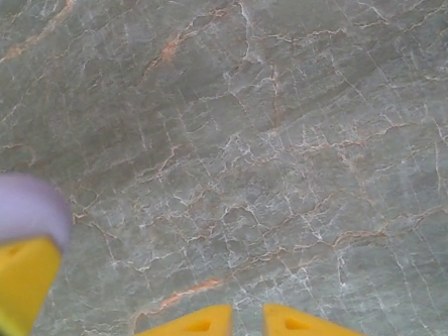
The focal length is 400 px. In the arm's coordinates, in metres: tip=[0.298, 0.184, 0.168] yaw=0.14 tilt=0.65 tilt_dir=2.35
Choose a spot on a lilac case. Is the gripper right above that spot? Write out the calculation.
Lilac case: at (3, 214)
Where the gripper would land: (354, 245)
Error right in the image ~ -0.112 m
Error up in the image ~ 0.022 m
Image right, in the arm's axes = (cos(yaw), sin(yaw)) = (cos(0.14), sin(0.14)) = (0.990, 0.140)
Image up, in the arm's axes = (-sin(yaw), cos(yaw)) = (-0.140, 0.990)
Move = error right * image right + error up * image up = -0.112 * (0.990, 0.140) + 0.022 * (-0.140, 0.990) = (-0.114, 0.006) m
New position = tip + move = (0.298, 0.184) + (-0.114, 0.006) = (0.184, 0.190) m
Length of the move = sqrt((-0.114)**2 + 0.006**2) = 0.114 m
Lined up (within 0.02 m)? 0.114 >= 0.02, so no
